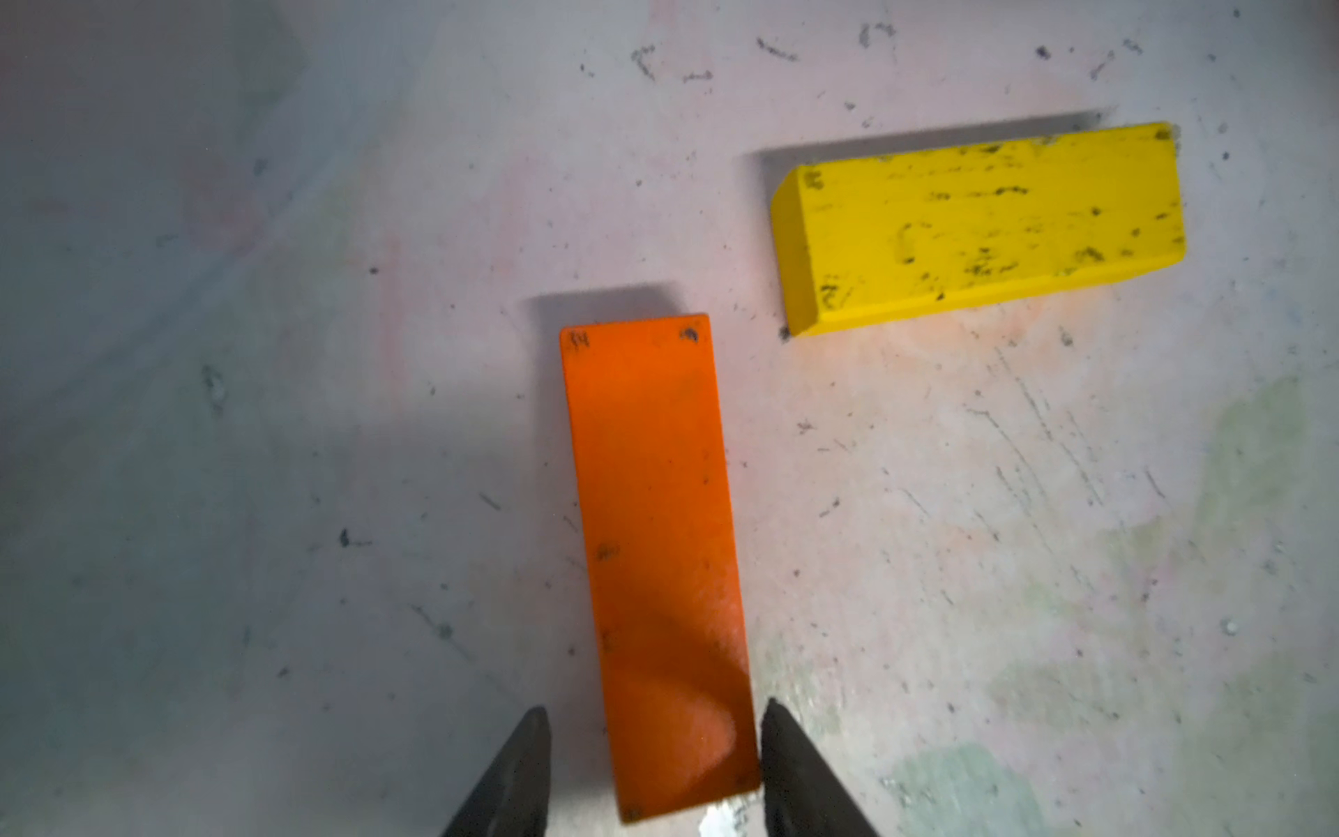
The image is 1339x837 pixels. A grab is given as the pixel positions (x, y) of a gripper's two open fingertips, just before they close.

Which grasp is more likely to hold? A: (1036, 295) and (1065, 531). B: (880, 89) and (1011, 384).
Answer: B

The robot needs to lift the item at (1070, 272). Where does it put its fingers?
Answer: [[950, 112], [983, 361]]

